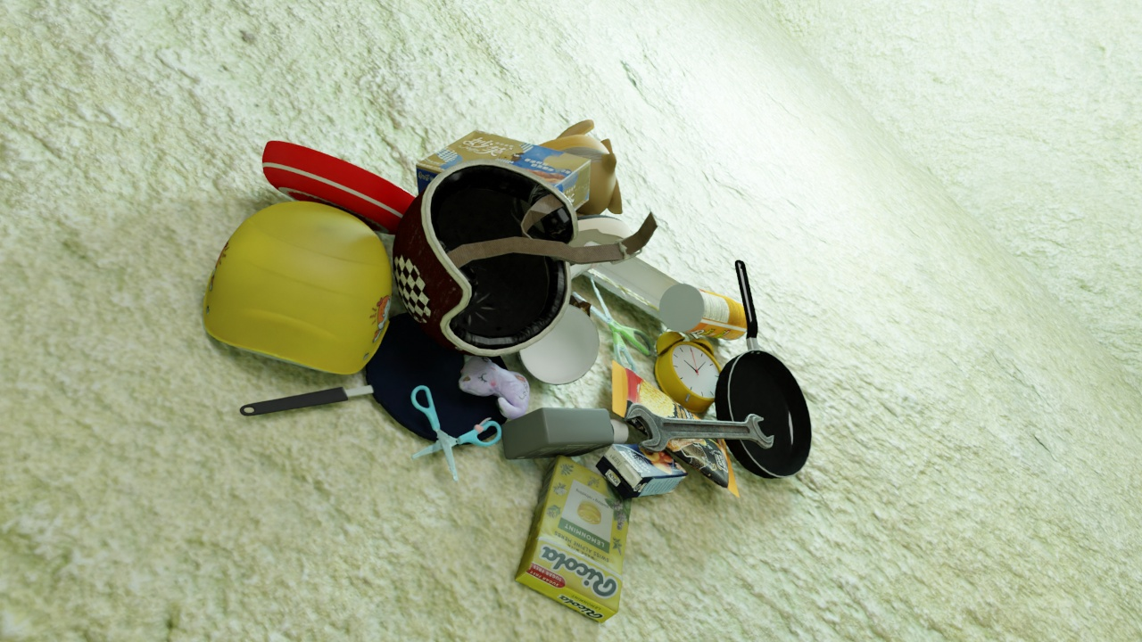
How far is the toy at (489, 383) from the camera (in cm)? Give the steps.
Edges: (463, 364), (528, 406)
Physical size ≈ 9.7 cm
Size in the image = √((528 - 463)² + (406 - 364)²) = 77 px
Focal length ≈ 820 px
Distance from the camera = focal length × physical size / size in the image = 820 × 9.7 / 77 = 103.3 cm
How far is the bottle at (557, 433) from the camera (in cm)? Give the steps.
Edges: (501, 434), (627, 427)
Physical size ≈ 16.1 cm
Size in the image = √((627 - 501)² + (434 - 427)²) = 126 px
Distance from the camera = focal length × physical size / size in the image = 820 × 16.1 / 126 = 104.8 cm
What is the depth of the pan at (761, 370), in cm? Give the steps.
Edges: (735, 261), (809, 450)
Physical size ≈ 32.2 cm
Size in the image = √((809 - 735)² + (450 - 261)²) = 203 px
Distance from the camera = focal length × physical size / size in the image = 820 × 32.2 / 203 = 130.1 cm
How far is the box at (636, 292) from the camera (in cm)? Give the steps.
Edges: (584, 273), (660, 316)
Physical size ≈ 14.3 cm
Size in the image = √((660 - 584)² + (316 - 273)²) = 87 px
Distance from the camera = focal length × physical size / size in the image = 820 × 14.3 / 87 = 134.8 cm
